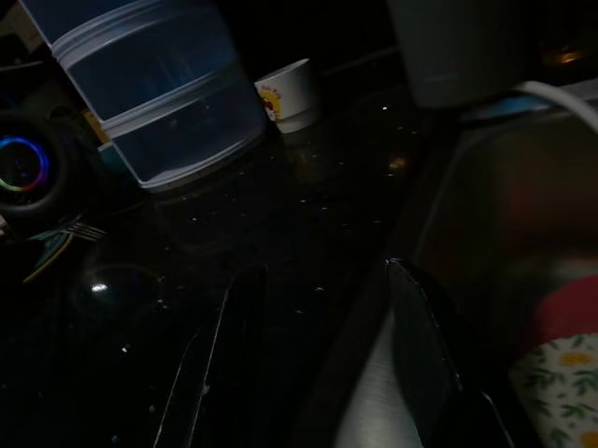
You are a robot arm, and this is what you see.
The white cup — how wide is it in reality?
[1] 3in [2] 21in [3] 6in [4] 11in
1
